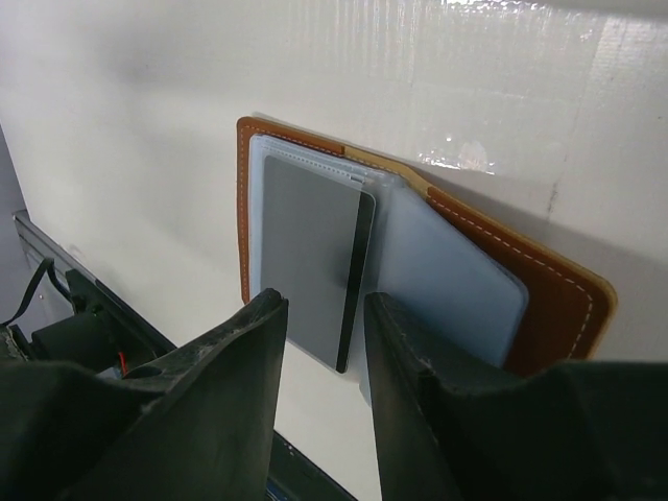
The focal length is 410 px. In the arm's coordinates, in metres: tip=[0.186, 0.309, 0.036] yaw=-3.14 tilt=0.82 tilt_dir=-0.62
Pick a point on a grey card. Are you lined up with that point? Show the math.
Grey card: pixel (309, 256)
Spot straight below the gripper: (351, 282)
Error right in the picture ≈ -0.022 m
Error up in the picture ≈ 0.004 m
Picture right, in the arm's axes = (cos(yaw), sin(yaw)) = (cos(-3.14), sin(-3.14)) = (-1.000, -0.002)
Picture up, in the arm's axes = (-sin(yaw), cos(yaw)) = (0.002, -1.000)
Move = error right * picture right + error up * picture up = -0.022 * (-1.000, -0.002) + 0.004 * (0.002, -1.000) = (0.022, -0.004) m
New position = tip + move = (0.186, 0.309) + (0.022, -0.004) = (0.208, 0.305) m
Length of the move = sqrt(0.022^2 + (-0.004)^2) = 0.022 m
Lined up (within 0.02 m)? 0.022 >= 0.02, so no
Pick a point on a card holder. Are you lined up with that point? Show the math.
Card holder: pixel (558, 303)
Spot straight below the gripper: (351, 282)
Error right in the picture ≈ 0.071 m
Error up in the picture ≈ 0.019 m (measured in the arm's xy plane; from this camera angle, the point appears below the landing spot)
Picture right, in the arm's axes = (cos(yaw), sin(yaw)) = (cos(-3.14), sin(-3.14)) = (-1.000, -0.002)
Picture up, in the arm's axes = (-sin(yaw), cos(yaw)) = (0.002, -1.000)
Move = error right * picture right + error up * picture up = 0.071 * (-1.000, -0.002) + 0.019 * (0.002, -1.000) = (-0.071, -0.019) m
New position = tip + move = (0.186, 0.309) + (-0.071, -0.019) = (0.115, 0.290) m
Length of the move = sqrt((-0.071)^2 + (-0.019)^2) = 0.073 m
Lined up (within 0.02 m)? 0.073 >= 0.02, so no
